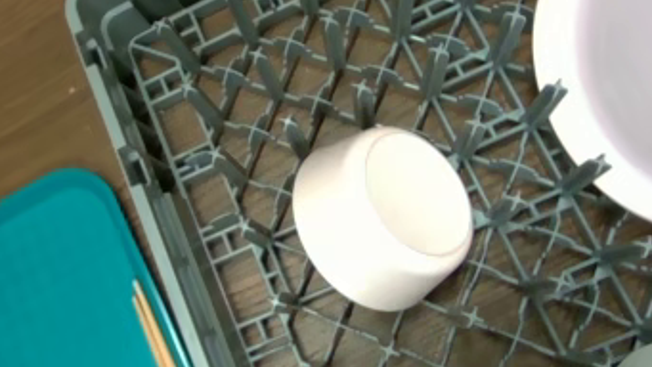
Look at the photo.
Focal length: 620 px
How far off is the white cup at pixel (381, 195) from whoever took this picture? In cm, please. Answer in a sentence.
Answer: The range from the camera to the white cup at pixel (381, 195) is 35.9 cm.
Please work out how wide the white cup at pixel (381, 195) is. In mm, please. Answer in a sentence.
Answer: For the white cup at pixel (381, 195), the width is 109 mm.
